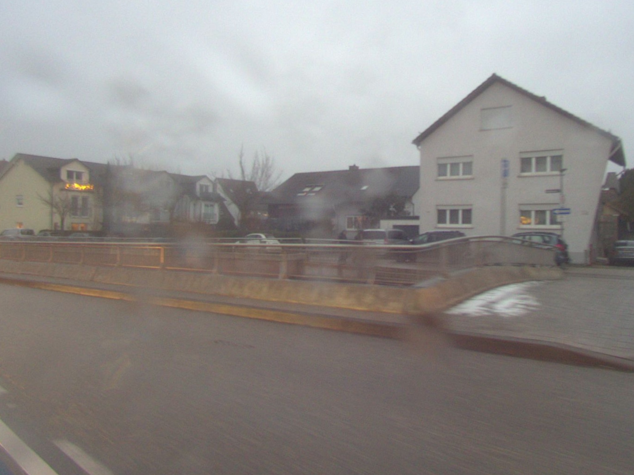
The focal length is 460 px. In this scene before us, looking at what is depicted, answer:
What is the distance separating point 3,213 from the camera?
53.6m

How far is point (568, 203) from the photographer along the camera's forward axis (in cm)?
2125

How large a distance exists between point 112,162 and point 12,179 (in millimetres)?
12811

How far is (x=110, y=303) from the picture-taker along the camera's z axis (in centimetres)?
1012

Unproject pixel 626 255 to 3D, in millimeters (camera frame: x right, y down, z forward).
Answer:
(16394, 925, 23536)

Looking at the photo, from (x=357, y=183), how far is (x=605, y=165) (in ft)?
85.1

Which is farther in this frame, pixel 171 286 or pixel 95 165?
pixel 95 165

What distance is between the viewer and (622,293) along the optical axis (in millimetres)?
7928

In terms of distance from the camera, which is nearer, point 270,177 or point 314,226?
point 270,177

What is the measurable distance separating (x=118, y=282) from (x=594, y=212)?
21.6 meters

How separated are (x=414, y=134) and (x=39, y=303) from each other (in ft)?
72.9

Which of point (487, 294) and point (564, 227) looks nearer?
point (487, 294)

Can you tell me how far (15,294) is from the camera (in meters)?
11.9

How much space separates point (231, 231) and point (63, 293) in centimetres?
3316

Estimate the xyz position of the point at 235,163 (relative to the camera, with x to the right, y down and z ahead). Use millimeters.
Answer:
(-4054, -3665, 23743)

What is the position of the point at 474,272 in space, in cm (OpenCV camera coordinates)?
(295, 64, 850)

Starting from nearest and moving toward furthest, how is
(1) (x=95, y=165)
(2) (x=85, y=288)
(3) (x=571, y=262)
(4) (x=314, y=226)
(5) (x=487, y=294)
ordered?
(5) (x=487, y=294) < (2) (x=85, y=288) < (3) (x=571, y=262) < (4) (x=314, y=226) < (1) (x=95, y=165)

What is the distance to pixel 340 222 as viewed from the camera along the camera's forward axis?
43.9m

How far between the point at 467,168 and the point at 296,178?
2841 centimetres

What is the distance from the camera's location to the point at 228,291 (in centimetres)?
943

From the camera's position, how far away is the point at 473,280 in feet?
26.9

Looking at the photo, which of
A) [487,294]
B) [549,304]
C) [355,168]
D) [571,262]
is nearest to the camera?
[549,304]

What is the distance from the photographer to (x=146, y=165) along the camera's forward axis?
52461mm
